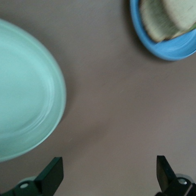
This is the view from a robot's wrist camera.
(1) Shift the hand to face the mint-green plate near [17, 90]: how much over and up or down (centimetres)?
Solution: 14.3 cm to the left and 7.0 cm up.
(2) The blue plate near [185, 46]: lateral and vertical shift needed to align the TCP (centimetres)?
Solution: 14.5 cm to the right and 15.8 cm up.
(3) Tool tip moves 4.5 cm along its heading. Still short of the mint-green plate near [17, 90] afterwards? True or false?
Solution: True.
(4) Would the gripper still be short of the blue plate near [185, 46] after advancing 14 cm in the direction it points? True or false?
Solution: True.
